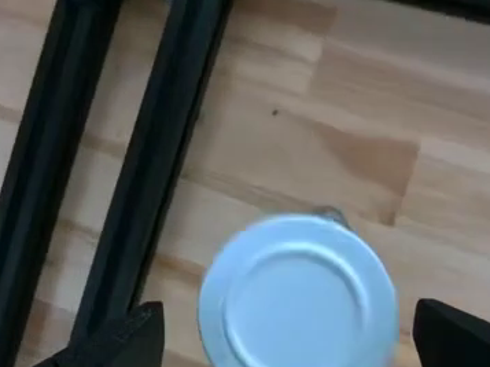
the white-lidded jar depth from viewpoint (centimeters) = 10
